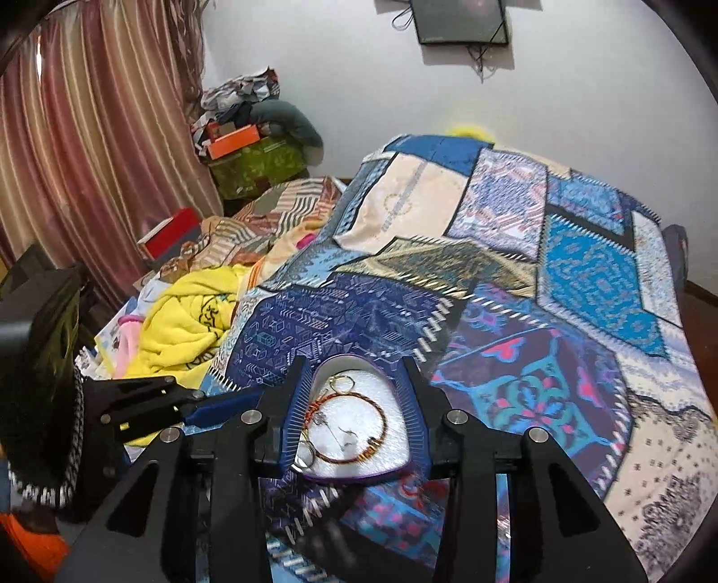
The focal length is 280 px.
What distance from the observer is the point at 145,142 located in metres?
1.15

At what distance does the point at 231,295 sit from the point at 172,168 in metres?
1.49

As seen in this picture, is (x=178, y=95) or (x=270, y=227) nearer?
(x=270, y=227)

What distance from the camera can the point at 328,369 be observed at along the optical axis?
0.21m

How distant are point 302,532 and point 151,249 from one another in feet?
3.81

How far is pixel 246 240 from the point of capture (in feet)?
2.68

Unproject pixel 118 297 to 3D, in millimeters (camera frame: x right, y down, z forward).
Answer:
(-1423, 4, 1268)

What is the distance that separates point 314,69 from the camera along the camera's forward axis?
114.7cm

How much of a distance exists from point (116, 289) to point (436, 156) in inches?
69.95

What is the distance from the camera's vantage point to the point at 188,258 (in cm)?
76.6

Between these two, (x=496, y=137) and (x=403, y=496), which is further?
(x=496, y=137)

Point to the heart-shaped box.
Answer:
(405, 452)

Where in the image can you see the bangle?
(359,426)

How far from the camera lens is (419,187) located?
51.2cm

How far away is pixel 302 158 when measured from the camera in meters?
1.59

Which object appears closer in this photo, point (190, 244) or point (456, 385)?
point (456, 385)

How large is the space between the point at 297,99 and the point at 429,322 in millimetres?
1680

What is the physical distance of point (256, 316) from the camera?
30.6 cm

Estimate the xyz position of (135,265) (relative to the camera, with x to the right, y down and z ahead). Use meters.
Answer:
(-1.305, -0.193, 1.314)
